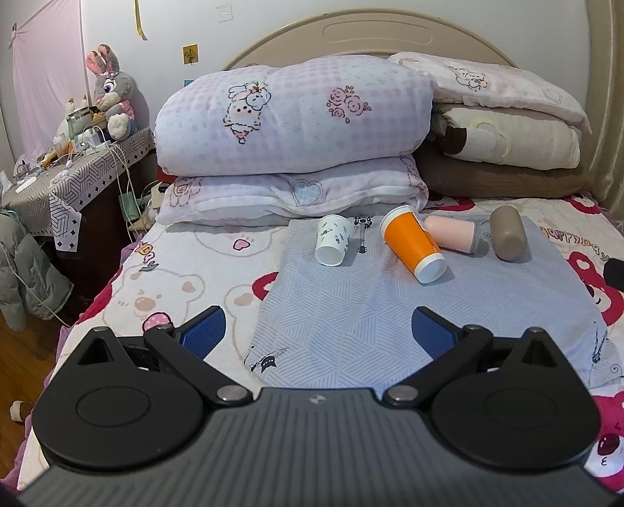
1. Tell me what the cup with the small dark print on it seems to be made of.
It looks like it is made of paper.
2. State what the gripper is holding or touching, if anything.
The gripper doesn't appear to be holding anything, as the space between its blue-padded jaws is empty.
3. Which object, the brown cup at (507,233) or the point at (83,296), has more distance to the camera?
point at (83,296)
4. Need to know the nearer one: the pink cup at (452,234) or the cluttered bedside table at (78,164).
pink cup
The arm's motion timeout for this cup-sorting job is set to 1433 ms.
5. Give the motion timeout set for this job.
The motion timeout is 1433 ms.
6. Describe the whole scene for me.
The view shows a bed with rolled and folded bedding stacked near a curved headboard, and four cups lying or leaning on a pale blue cloth. To the left is a cluttered table with a patterned cover and a plush rabbit on it. A black gripper with blue pads is in the foreground.
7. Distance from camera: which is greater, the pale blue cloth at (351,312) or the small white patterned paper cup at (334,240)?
small white patterned paper cup
